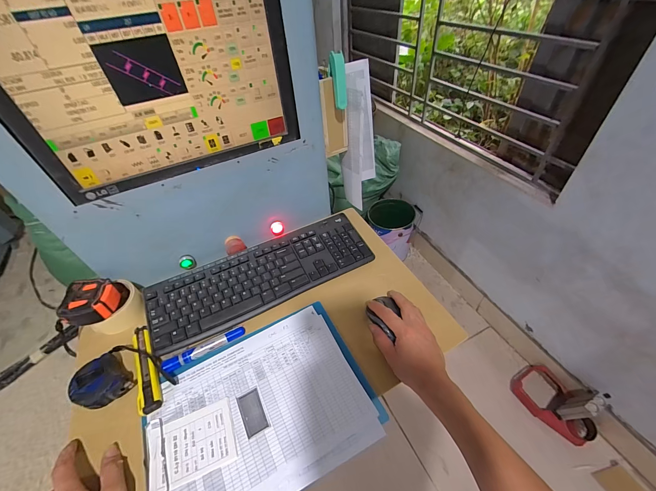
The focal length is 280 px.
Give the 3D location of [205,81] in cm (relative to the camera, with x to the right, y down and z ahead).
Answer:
(-18.1, -24.2, 42.0)

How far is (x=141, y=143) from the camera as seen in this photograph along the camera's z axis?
430mm

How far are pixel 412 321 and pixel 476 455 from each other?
0.182 meters

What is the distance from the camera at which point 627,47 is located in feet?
2.539

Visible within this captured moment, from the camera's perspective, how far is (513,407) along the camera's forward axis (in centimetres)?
136.2

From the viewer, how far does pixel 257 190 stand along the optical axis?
57.9 cm

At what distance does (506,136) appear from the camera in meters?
1.308

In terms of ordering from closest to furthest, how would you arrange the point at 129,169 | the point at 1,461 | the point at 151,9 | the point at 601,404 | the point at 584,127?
1. the point at 151,9
2. the point at 129,169
3. the point at 584,127
4. the point at 601,404
5. the point at 1,461

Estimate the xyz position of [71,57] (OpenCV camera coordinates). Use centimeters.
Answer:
(-31.0, -22.8, 34.3)

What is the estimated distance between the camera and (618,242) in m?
1.000

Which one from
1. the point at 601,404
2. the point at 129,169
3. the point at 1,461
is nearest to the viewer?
the point at 129,169

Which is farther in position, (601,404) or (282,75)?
(601,404)

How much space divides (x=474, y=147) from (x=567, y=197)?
534mm

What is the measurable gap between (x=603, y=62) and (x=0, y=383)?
10.179 ft

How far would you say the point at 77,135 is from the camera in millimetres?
390

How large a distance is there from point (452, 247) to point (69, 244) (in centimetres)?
172.7

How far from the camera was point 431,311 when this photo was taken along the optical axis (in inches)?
21.96

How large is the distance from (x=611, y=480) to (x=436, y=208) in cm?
146.5

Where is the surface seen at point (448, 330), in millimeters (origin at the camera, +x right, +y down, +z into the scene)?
(225, 160, 531)

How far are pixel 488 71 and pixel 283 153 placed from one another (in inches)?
99.78

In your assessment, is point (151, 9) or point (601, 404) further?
point (601, 404)

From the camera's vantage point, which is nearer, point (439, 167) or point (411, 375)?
point (411, 375)

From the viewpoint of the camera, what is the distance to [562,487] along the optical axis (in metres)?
1.191
